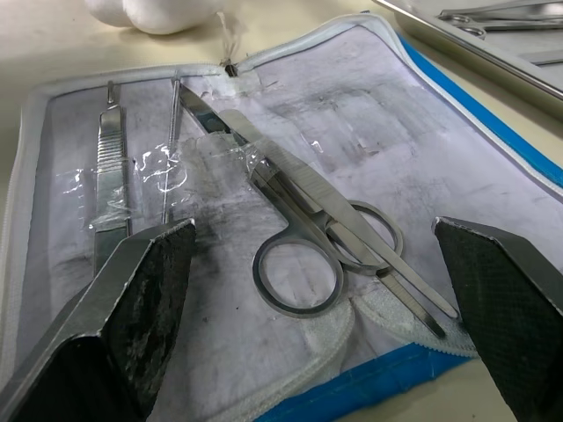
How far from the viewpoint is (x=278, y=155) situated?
123 millimetres

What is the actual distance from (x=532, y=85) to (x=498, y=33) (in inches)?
3.71

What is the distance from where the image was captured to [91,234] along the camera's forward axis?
0.103 m

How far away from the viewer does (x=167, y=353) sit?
0.074 meters

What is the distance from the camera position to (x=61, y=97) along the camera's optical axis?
14.7 cm

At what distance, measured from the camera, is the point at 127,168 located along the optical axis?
0.120 metres

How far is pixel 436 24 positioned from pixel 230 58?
0.111 metres

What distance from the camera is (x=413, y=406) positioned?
3.05 inches

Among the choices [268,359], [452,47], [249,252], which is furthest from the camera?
[452,47]

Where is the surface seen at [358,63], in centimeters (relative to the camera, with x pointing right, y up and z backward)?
(3.8, 7.1, -16.8)

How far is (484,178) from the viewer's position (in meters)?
0.120

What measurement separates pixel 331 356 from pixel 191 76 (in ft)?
0.447

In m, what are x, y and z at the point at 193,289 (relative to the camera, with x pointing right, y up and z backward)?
(-0.025, -0.023, -0.096)

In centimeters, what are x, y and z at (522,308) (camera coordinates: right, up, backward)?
(4.5, -1.9, -6.4)

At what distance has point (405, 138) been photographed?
0.432 ft

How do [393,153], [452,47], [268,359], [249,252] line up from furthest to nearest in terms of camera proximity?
[452,47] → [393,153] → [249,252] → [268,359]

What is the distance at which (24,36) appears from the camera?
20.7 centimetres

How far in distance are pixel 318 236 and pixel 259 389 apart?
0.045m

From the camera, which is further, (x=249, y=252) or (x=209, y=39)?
(x=209, y=39)

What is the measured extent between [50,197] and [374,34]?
0.165 meters

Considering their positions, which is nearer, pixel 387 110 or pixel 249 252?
pixel 249 252

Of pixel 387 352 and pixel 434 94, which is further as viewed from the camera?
pixel 434 94

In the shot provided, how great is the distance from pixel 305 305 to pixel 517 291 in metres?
0.048
